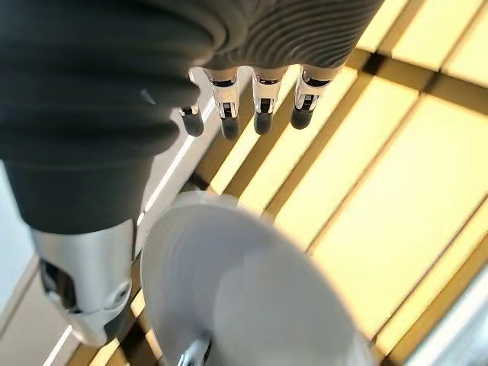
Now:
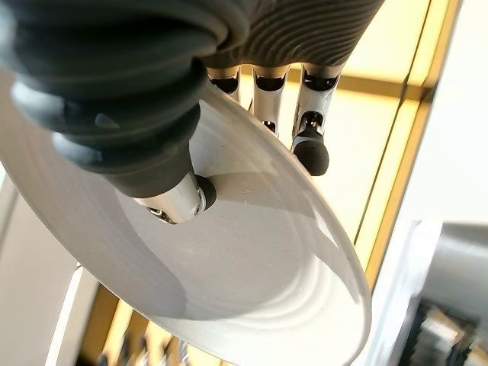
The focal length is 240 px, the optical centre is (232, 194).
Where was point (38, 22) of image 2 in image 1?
on the gripper
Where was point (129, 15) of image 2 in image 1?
on the gripper
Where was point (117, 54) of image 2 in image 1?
on the gripper
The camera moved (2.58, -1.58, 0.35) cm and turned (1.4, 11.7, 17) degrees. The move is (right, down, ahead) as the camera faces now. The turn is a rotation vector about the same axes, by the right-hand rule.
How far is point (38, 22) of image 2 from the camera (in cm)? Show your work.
Match in image 1: it moves with the camera, so can't triangulate
Depth ≈ 4.0 cm
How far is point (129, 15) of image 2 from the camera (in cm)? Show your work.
Match in image 1: it moves with the camera, so can't triangulate
Depth ≈ 4.2 cm
